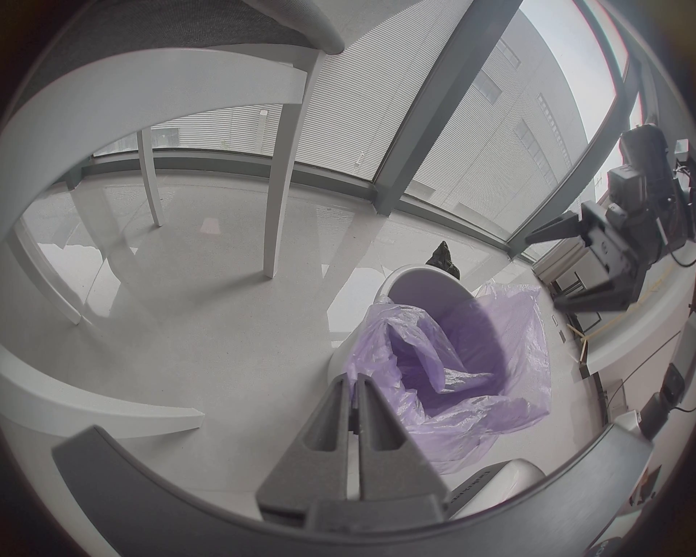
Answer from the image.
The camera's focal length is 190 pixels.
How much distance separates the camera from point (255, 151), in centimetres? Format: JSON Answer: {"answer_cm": 62.2}
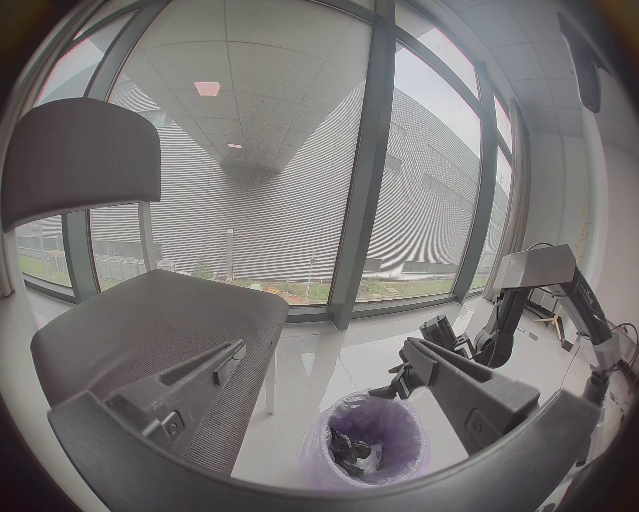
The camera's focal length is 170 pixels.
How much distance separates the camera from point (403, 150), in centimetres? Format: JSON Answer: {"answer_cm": 87.7}
